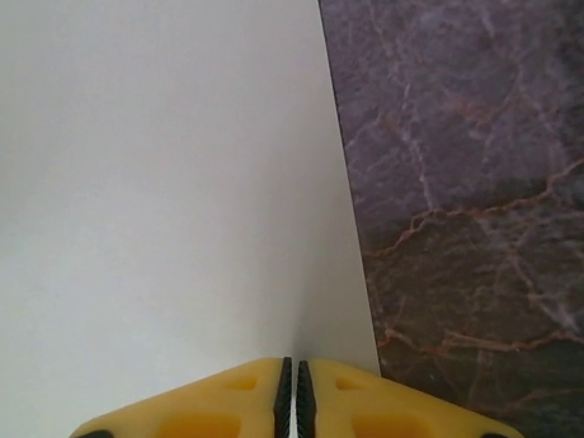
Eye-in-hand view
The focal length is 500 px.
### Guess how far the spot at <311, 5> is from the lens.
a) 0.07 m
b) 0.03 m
a

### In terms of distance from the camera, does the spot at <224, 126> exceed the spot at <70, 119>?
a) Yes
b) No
b

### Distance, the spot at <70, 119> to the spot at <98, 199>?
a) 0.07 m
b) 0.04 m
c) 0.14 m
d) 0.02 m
d

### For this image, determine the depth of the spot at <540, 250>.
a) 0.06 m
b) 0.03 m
a

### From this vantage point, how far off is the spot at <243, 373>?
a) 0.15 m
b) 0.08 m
b

